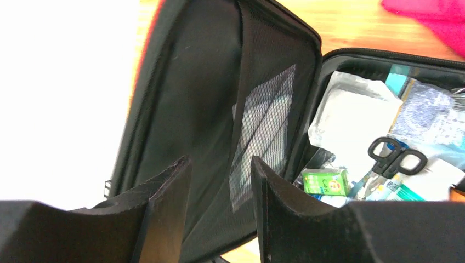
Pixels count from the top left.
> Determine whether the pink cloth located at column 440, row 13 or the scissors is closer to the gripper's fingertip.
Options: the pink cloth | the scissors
the scissors
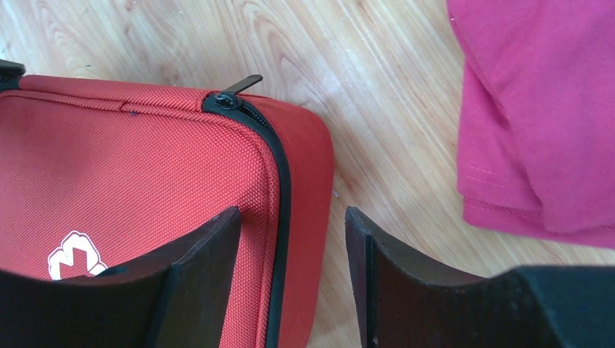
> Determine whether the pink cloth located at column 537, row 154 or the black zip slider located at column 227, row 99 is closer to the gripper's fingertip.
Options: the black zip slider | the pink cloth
the black zip slider
